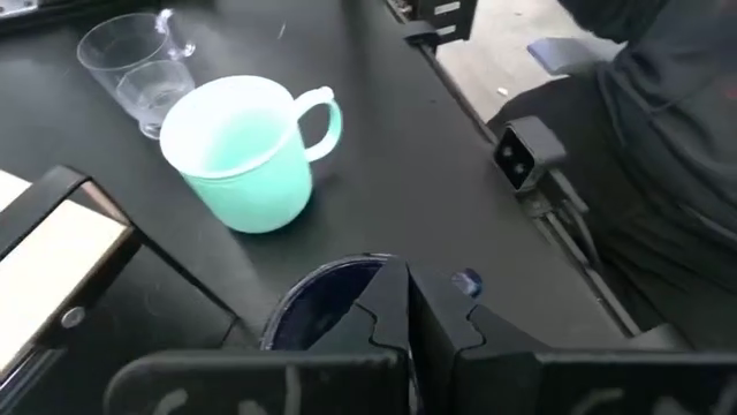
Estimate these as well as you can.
The distance between the lens and point <28, 176> is 357 mm.
Comparing how far point <712, 231> and point <21, 269> are from the camera, the nearer is point <21, 269>.
Straight-line distance, point <316, 186> to point <526, 66>: 1701 mm.
Comparing how far point <472, 329> and point <316, 186> are from the camera, the nearer is point <472, 329>.
Of point <526, 66> and point <711, 182>, the more remote from the camera is point <526, 66>.
